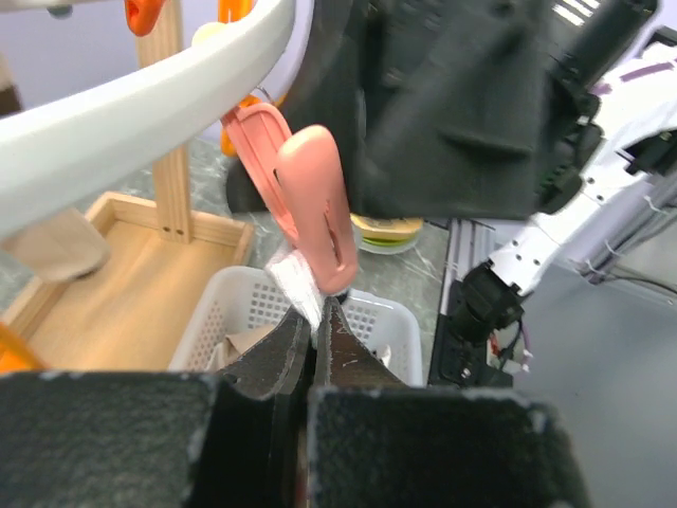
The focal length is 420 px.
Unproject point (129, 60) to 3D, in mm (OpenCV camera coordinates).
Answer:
(-407, -384, 804)

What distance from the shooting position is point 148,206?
629 mm

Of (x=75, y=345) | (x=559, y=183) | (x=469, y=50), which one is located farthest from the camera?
(x=75, y=345)

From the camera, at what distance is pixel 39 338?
0.504m

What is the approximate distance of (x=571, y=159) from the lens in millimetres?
270

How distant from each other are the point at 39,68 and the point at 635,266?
112.9 cm

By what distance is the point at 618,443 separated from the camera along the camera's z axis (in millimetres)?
581

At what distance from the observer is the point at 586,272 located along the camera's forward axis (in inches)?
32.24

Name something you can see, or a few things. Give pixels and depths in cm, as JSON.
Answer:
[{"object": "orange peg", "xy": [318, 206], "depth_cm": 10.5}]

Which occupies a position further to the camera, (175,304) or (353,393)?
(175,304)

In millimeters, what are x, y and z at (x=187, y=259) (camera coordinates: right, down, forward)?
(-230, 5, 636)

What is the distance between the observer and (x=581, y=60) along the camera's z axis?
0.208 m

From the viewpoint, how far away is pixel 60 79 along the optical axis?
67.8 cm

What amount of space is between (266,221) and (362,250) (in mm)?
179

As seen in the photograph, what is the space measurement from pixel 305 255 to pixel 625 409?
28.23 inches

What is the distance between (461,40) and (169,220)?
577 mm

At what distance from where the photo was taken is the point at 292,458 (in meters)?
0.066

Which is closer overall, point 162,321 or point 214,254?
point 162,321
